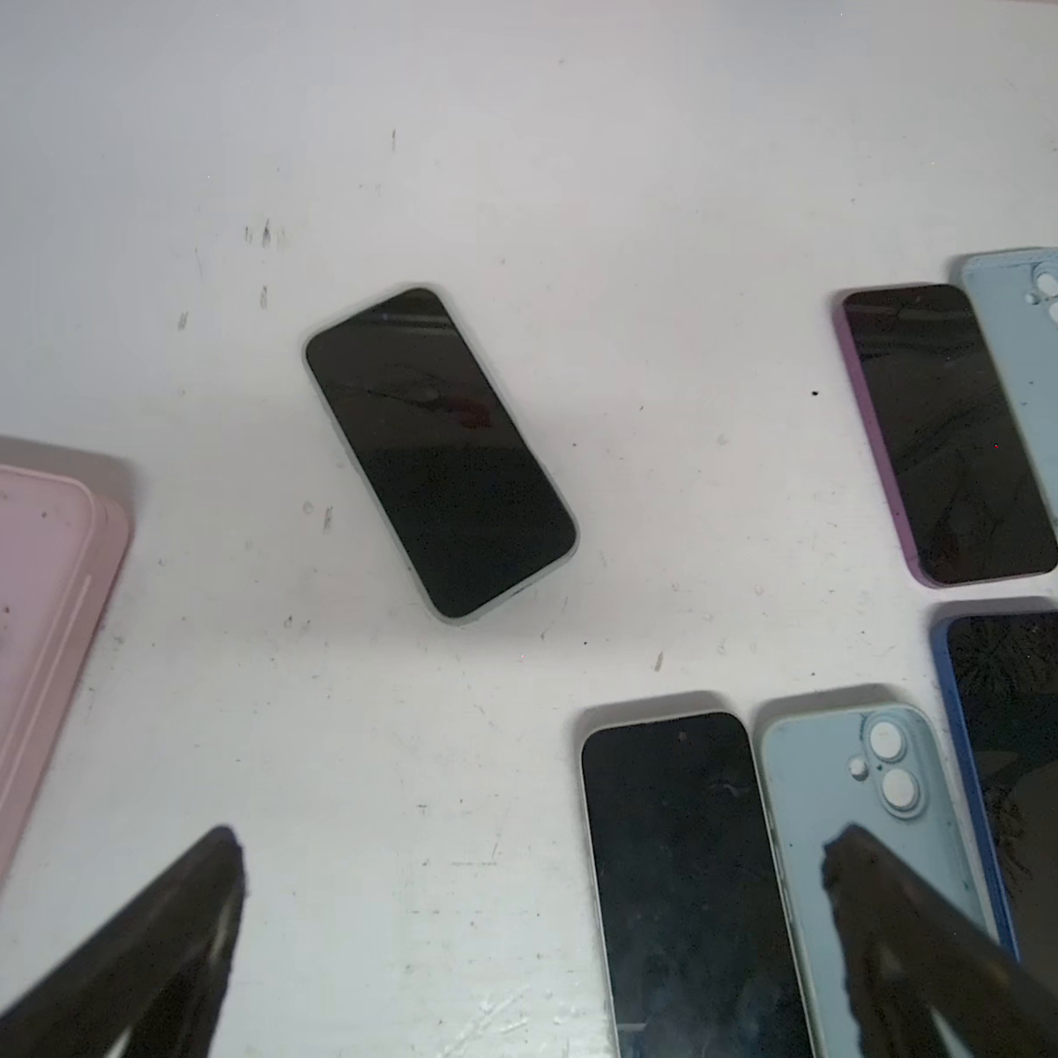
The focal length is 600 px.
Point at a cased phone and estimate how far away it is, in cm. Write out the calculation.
Pixel: (437, 451)
Endpoints: (369, 306), (514, 588)
Size in pixels = sqrt((514 - 369)^2 + (588 - 306)^2) = 317 px
Physical size ≈ 14.7 cm
Distance from the camera = focal length * physical size / size in pixels = 600 * 14.7 / 317 = 27.8 cm
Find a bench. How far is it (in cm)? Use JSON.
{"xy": [512, 138], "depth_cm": 34.2}
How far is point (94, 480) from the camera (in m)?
0.268
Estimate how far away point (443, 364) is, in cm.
28.3
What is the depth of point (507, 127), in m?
0.345
